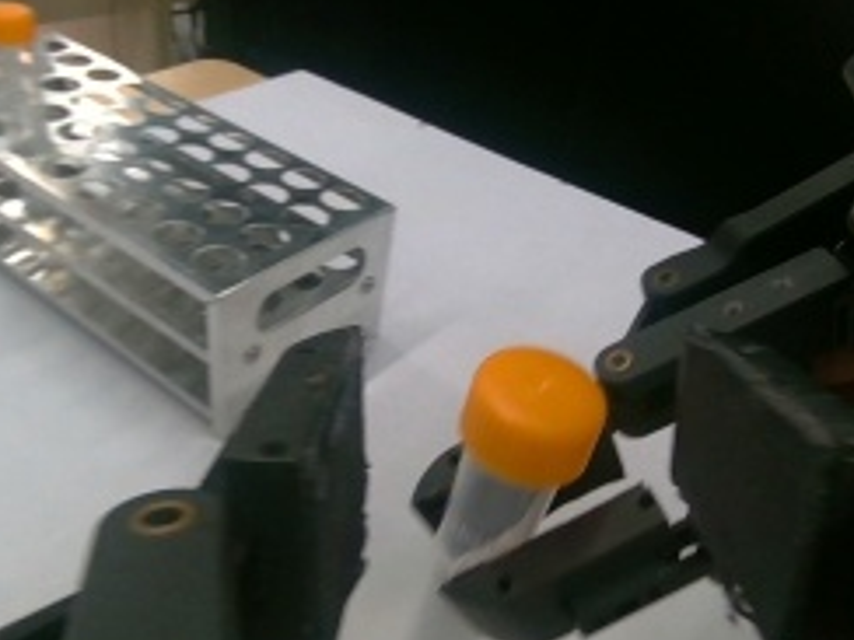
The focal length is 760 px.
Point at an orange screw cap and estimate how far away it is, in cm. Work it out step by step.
Position in the image: (533, 414)
Endpoints: (469, 391), (592, 442)
Size in pixels = √((592 − 469)² + (442 − 391)²) = 133 px
Real size ≈ 2.0 cm
Distance from the camera = focal length × real size / size in pixels = 760 × 2.0 / 133 = 11.4 cm
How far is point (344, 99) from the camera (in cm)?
59.4
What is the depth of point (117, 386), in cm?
32.5
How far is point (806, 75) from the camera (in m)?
0.92
